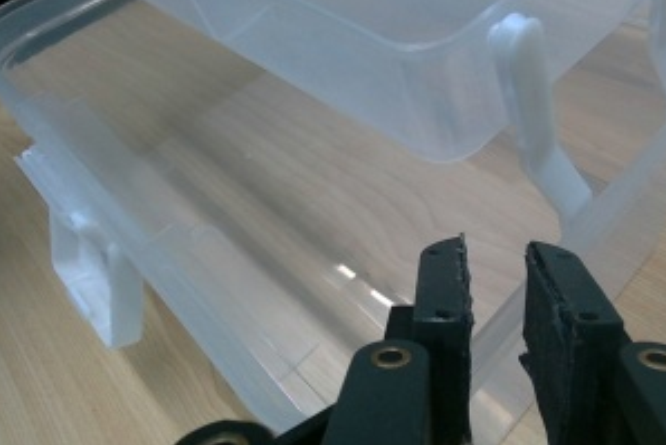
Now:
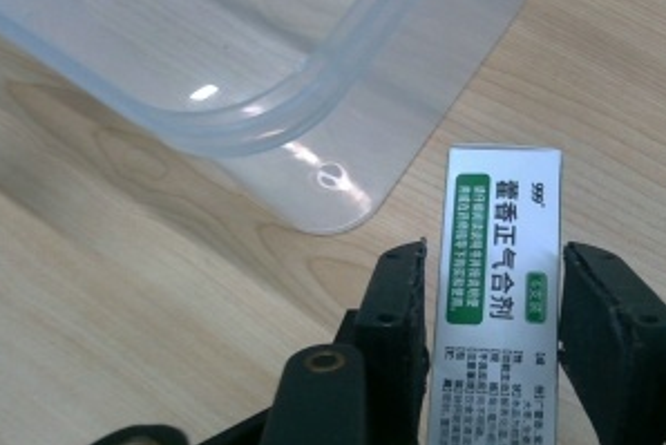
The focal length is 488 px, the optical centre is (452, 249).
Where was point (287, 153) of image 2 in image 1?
hidden
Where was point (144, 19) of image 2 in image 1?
[282, 239]
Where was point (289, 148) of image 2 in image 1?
hidden
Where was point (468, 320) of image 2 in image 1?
out of view
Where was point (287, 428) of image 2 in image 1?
on the gripper
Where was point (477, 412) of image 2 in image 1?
out of view
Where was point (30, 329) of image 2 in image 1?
out of view
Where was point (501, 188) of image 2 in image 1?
out of view
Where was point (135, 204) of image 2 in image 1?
hidden
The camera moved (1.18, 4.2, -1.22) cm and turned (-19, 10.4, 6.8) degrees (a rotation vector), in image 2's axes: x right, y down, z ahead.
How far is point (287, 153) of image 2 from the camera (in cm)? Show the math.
Match in image 1: hidden, so can't triangulate
Depth by eye ≈ 22.2 cm
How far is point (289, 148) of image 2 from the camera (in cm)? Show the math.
Match in image 1: hidden, so can't triangulate
Depth by eye ≈ 22.2 cm
